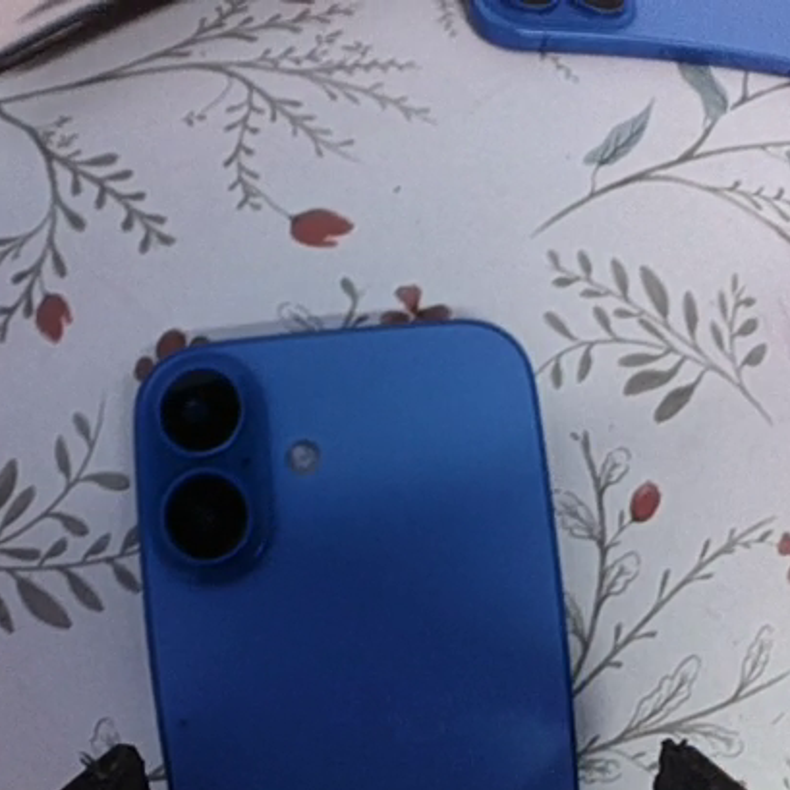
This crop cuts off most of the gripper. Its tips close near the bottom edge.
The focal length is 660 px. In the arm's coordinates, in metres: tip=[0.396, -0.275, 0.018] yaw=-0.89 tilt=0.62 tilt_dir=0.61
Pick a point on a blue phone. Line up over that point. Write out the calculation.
Blue phone: at (360, 640)
Spot straight below the gripper: (400, 769)
Error right in the picture ≈ -0.007 m
Error up in the picture ≈ 0.023 m
Picture right, in the arm's axes = (cos(yaw), sin(yaw)) = (cos(-0.89), sin(-0.89)) = (0.629, -0.777)
Picture up, in the arm's axes = (-sin(yaw), cos(yaw)) = (0.777, 0.629)
Move = error right × picture right + error up × picture up = -0.007 × (0.629, -0.777) + 0.023 × (0.777, 0.629) = (0.013, 0.020) m
New position = tip + move = (0.396, -0.275) + (0.013, 0.020) = (0.409, -0.255) m
Length of the move = √(0.013² + 0.020²) = 0.024 m
Lined up already (within 0.02 m)? 0.024 ≥ 0.02, so no
